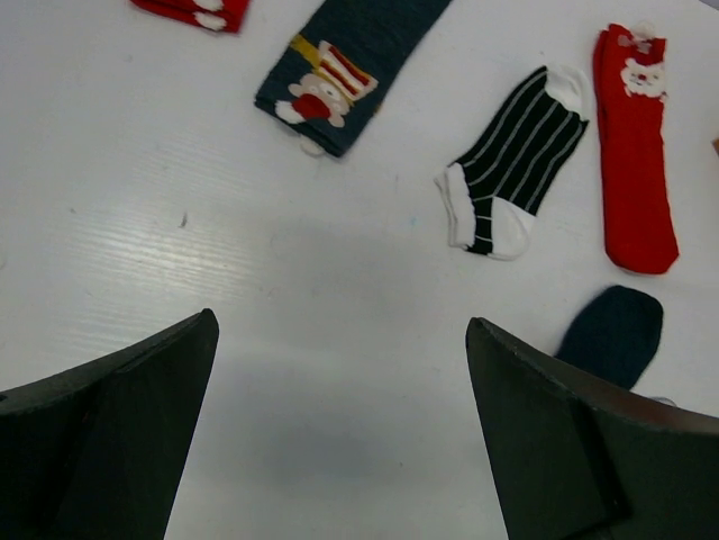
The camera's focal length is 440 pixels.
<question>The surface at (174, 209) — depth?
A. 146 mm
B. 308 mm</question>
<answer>B</answer>
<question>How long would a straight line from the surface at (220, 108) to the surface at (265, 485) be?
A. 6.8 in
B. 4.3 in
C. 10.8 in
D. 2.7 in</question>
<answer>C</answer>
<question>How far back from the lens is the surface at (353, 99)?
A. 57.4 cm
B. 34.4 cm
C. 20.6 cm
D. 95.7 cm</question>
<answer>B</answer>
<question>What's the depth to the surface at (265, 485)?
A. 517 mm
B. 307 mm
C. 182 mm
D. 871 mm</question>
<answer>B</answer>
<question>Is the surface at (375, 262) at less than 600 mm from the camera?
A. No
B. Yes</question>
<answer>B</answer>
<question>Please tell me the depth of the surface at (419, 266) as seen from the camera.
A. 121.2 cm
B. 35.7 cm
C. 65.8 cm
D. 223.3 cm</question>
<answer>B</answer>
